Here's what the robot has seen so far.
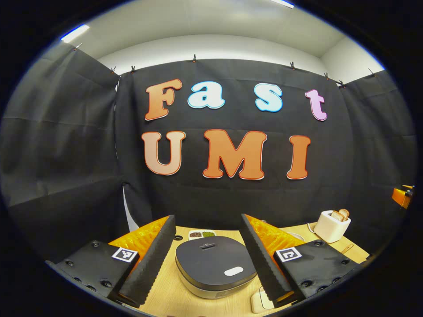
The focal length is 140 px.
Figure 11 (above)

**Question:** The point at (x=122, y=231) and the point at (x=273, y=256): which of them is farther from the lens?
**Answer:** The point at (x=122, y=231) is the farther one.

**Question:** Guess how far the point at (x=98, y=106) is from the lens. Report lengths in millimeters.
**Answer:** 671 mm from the camera.

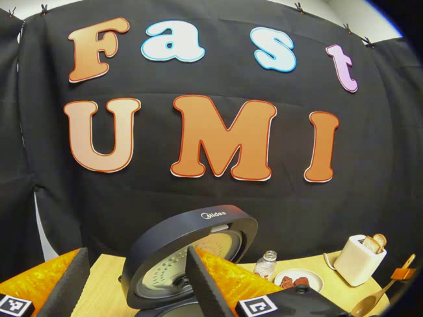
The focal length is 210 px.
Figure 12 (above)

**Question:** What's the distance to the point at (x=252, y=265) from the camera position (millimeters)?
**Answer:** About 717 mm.

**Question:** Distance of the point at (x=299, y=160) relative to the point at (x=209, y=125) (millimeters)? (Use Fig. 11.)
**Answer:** They're about 601 mm apart.

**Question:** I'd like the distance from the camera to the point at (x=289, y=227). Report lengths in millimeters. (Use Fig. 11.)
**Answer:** 726 mm from the camera.

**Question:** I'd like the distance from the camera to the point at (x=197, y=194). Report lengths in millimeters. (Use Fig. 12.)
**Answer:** Depth: 723 mm.

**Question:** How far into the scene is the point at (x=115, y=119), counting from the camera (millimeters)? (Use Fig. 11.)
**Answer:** The camera is 855 mm from the point at (x=115, y=119).

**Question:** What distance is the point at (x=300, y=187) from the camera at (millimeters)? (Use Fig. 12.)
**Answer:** About 766 mm from the camera.

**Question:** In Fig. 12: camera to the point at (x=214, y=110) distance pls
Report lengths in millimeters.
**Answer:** It's roughly 685 mm from the lens.

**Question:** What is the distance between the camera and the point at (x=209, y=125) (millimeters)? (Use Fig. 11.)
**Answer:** The point at (x=209, y=125) sits about 794 mm away.

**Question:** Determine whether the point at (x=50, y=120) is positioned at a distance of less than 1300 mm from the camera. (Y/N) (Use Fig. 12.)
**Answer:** Y

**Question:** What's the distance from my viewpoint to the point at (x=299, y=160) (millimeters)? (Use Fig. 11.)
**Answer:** It's about 750 mm away.

